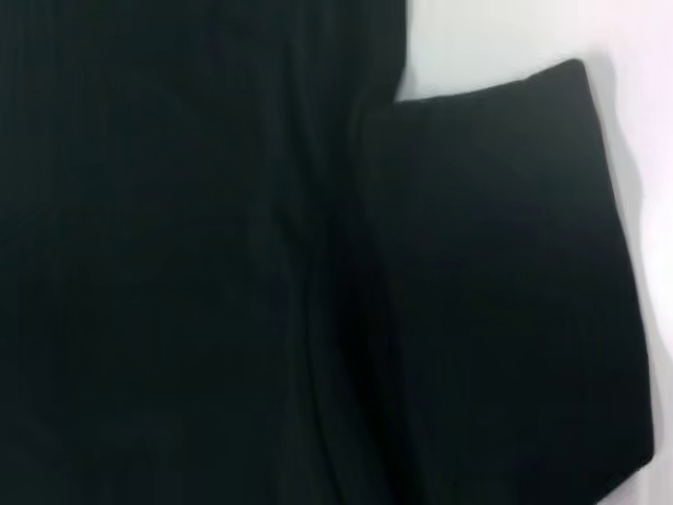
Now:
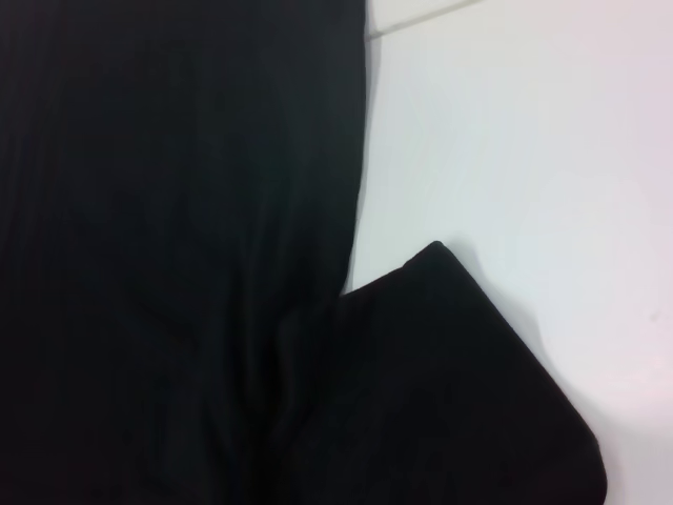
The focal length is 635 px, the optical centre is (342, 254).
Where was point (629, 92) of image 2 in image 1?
out of view
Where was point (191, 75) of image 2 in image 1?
out of view
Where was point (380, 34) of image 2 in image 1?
out of view
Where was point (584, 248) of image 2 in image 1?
out of view
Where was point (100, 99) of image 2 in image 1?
out of view
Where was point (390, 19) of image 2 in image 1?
out of view
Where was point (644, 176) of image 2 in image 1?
out of view
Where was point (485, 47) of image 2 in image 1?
out of view
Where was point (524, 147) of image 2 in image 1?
out of view
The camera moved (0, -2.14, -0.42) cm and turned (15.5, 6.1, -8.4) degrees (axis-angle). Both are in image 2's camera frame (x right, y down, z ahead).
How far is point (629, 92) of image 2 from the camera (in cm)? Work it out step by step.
Match in image 1: out of view, so can't triangulate
Estimated depth ≈ 26.4 cm
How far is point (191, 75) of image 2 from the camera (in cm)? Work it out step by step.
Match in image 1: out of view, so can't triangulate
Estimated depth ≈ 38.5 cm
